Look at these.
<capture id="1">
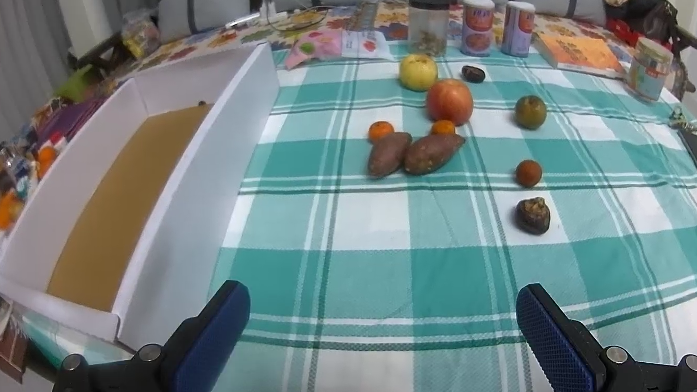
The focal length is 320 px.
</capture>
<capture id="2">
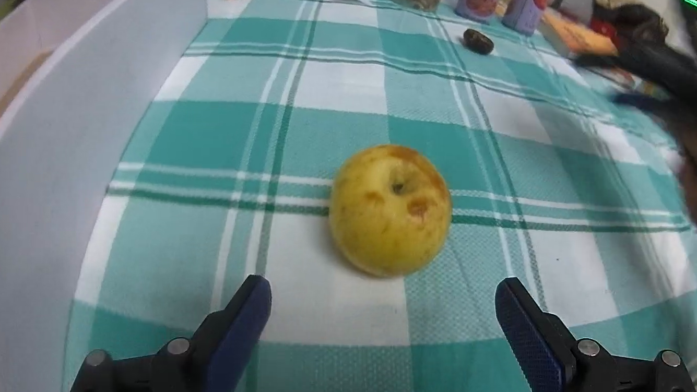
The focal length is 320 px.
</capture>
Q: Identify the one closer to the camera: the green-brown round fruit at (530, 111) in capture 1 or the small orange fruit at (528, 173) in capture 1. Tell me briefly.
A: That's the small orange fruit.
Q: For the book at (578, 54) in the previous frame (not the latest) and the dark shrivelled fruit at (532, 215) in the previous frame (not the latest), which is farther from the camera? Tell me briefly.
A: The book is farther.
